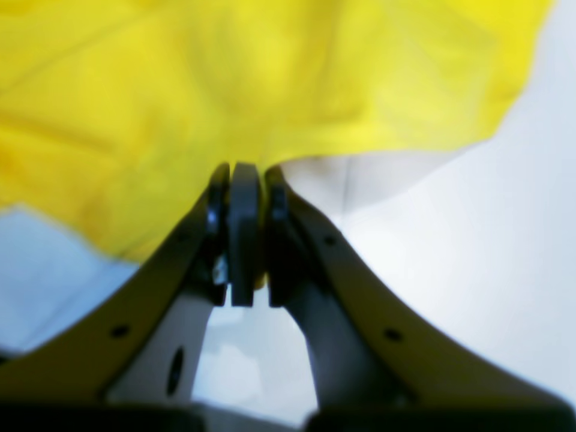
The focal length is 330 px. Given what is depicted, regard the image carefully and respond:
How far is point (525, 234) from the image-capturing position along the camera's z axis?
0.213m

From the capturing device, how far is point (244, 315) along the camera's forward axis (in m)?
0.239

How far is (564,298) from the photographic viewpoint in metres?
0.214

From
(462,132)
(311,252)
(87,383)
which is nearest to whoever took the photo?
(87,383)

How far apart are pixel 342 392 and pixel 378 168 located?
0.166m

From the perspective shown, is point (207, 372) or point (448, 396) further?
point (207, 372)

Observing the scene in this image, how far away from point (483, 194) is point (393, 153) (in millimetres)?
59

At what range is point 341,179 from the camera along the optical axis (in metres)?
0.218

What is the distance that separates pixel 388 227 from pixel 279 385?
13.9 centimetres

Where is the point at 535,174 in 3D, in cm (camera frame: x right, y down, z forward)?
(14.5, -2.4, 20.8)

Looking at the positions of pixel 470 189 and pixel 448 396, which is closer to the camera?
pixel 448 396

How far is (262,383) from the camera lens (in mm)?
244

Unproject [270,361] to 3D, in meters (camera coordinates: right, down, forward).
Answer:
(-0.014, 0.107, 0.241)

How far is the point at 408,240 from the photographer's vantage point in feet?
0.722

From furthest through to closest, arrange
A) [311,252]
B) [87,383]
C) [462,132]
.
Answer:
[462,132] → [311,252] → [87,383]

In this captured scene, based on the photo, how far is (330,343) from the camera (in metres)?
0.072

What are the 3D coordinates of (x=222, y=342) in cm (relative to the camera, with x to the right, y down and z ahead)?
(-4.9, 9.5, 24.4)

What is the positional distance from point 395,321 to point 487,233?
0.183 metres

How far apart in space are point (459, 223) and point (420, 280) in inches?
1.69

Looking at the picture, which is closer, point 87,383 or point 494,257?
point 87,383

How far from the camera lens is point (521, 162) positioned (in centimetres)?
20.8

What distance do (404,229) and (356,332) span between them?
0.563 feet

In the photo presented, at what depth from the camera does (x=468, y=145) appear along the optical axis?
0.683 ft
